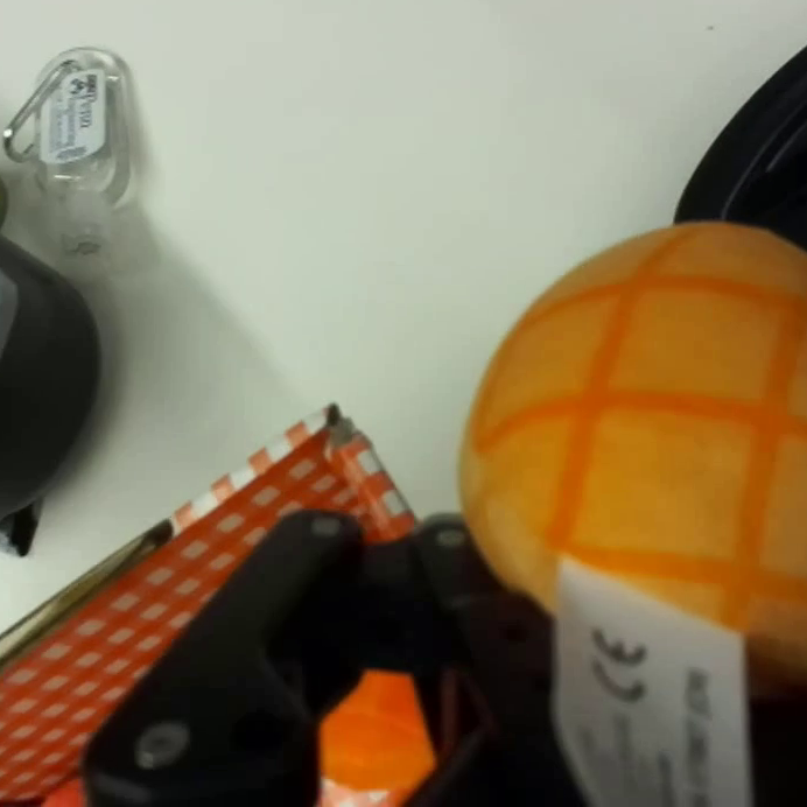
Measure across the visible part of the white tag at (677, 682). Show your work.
True size ≈ 2.0 cm
Opposite edges: (554, 682), (746, 682)
Apparent size = 746 − 554 = 192 px
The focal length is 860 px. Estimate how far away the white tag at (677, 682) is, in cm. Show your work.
Depth = focal length × true size / apparent size = 860 × 2.0 / 192 = 9.0 cm
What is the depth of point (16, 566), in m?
0.330
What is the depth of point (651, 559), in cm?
9.8
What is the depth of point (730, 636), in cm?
9.2
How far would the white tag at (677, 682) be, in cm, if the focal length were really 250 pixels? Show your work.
Depth = focal length × true size / apparent size = 250 × 2.0 / 192 = 2.6 cm
